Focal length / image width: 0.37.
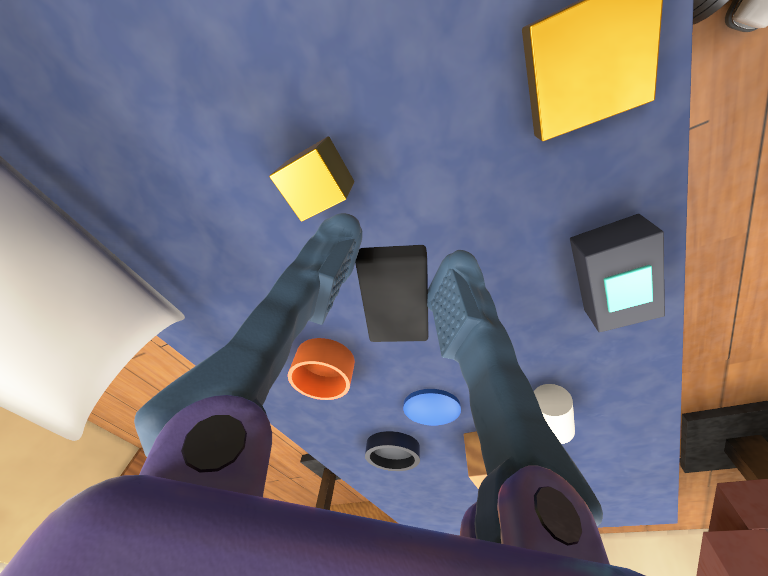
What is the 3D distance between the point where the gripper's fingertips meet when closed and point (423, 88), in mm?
277

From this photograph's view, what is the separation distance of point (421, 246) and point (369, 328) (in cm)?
4.8

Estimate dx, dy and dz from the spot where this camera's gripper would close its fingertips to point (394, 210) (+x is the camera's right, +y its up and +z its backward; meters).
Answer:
(0.008, 0.091, -0.274)

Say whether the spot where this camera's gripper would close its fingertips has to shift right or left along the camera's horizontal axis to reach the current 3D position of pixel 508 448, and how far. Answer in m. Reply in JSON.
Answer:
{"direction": "right", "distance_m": 0.025}

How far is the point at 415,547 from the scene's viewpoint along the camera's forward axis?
0.129 ft

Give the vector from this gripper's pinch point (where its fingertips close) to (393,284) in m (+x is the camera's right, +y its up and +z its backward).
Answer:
(-0.001, -0.009, 0.002)

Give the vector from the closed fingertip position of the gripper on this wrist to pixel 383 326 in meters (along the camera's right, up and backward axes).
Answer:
(-0.006, -0.029, -0.014)

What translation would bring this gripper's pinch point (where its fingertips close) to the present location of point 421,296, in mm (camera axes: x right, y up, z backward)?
(11, -15, -1)

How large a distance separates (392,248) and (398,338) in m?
0.047

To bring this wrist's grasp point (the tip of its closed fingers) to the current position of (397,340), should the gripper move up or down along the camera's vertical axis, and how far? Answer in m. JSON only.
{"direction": "down", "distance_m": 0.037}

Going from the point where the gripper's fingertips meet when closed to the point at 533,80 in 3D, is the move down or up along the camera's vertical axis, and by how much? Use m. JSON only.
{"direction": "up", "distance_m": 0.186}

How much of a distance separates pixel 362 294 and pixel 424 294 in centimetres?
2.7

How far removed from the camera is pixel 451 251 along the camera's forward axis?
44.0cm

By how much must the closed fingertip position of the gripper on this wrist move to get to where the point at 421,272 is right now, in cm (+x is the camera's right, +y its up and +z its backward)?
(1.0, -0.4, 0.7)

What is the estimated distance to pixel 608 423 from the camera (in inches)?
25.87

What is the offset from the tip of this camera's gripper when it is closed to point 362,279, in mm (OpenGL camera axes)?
(-15, -7, 2)

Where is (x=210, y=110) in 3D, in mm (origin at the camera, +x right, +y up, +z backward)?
(-199, 203, -356)

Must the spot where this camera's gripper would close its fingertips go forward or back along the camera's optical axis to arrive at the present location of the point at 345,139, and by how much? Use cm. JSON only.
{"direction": "forward", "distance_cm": 22.7}

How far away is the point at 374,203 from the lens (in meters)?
0.406

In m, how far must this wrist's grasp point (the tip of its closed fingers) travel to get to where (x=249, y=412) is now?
0.091
